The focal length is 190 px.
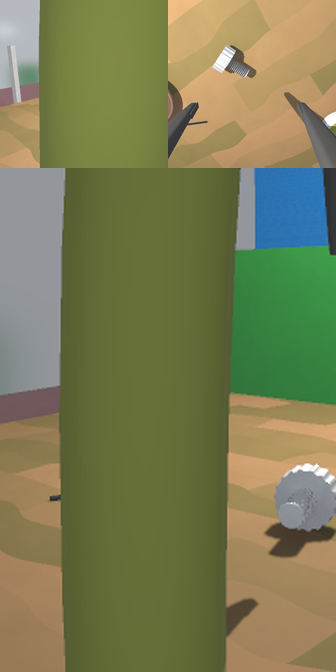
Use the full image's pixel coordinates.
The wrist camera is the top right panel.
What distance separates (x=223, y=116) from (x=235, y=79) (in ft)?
0.311

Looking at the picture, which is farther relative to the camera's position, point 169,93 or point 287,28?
point 169,93

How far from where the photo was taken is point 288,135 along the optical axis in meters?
0.425

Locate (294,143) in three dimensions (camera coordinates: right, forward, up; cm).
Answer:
(9.8, 43.3, -13.8)

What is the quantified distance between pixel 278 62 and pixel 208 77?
14.1 centimetres

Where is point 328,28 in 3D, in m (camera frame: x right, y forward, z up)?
(0.133, 0.322, 0.097)

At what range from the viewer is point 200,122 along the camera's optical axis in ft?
1.363

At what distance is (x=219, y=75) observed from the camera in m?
0.370

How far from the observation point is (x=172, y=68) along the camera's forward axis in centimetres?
36.8

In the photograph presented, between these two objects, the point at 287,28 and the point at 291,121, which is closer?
the point at 287,28

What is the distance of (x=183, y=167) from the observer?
48.1 cm

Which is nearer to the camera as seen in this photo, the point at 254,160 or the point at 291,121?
the point at 291,121

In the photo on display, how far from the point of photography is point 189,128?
0.428m

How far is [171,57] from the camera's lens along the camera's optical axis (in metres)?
0.358

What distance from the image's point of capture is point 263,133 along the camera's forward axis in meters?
0.425

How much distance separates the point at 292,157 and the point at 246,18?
1.108ft

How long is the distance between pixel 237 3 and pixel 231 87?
0.518ft
